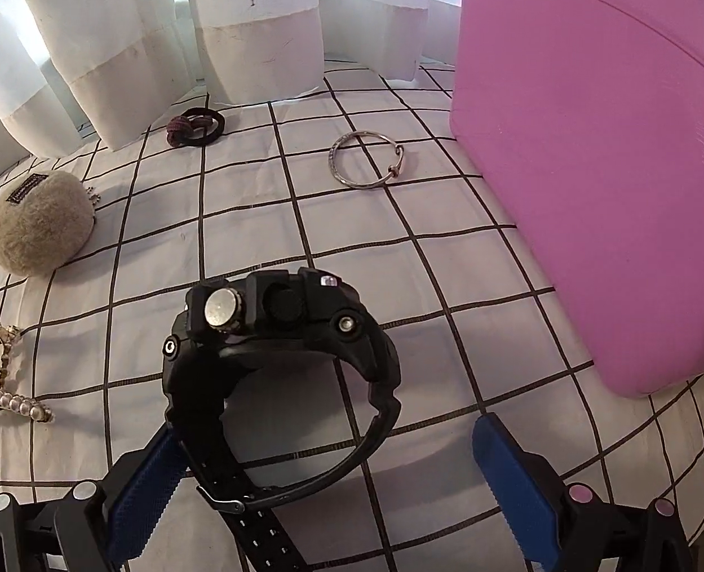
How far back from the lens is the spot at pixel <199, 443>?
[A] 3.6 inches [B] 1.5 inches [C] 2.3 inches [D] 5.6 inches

[A] 3.6 inches

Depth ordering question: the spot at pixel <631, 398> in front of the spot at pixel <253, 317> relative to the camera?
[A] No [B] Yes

[A] No

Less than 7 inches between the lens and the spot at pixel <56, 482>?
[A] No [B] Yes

[B] Yes

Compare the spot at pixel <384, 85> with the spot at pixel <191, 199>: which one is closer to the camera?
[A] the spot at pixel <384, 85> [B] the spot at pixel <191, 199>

[B] the spot at pixel <191, 199>

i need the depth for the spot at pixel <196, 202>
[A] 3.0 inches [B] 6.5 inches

[B] 6.5 inches

